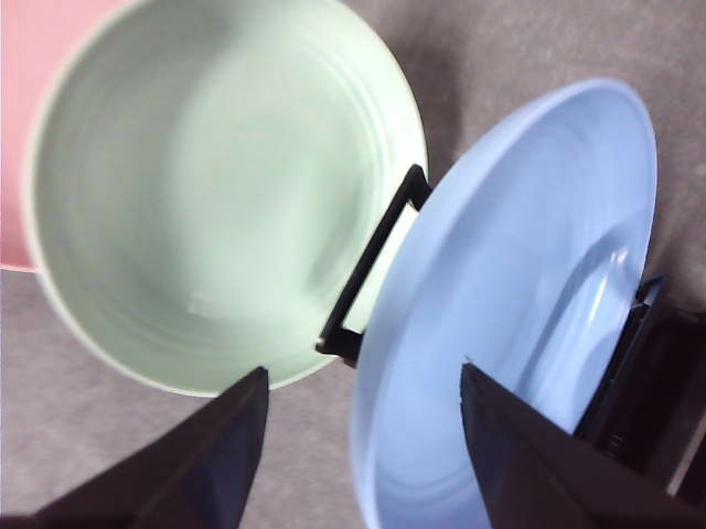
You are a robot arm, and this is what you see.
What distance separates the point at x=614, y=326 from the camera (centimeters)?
About 24.6 centimetres.
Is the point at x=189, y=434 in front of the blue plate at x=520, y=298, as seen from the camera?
Yes
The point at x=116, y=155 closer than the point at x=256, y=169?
Yes
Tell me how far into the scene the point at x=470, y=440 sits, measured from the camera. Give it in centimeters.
11.1 centimetres, roughly.
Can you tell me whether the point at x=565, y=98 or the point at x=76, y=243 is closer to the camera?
The point at x=565, y=98, by the look of it.
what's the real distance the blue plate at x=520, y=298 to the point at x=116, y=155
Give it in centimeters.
~17.8 centimetres
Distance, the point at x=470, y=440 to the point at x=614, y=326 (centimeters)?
Around 16.9 centimetres.
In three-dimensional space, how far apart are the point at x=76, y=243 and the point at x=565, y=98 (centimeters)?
Best guess: 18.7 centimetres.
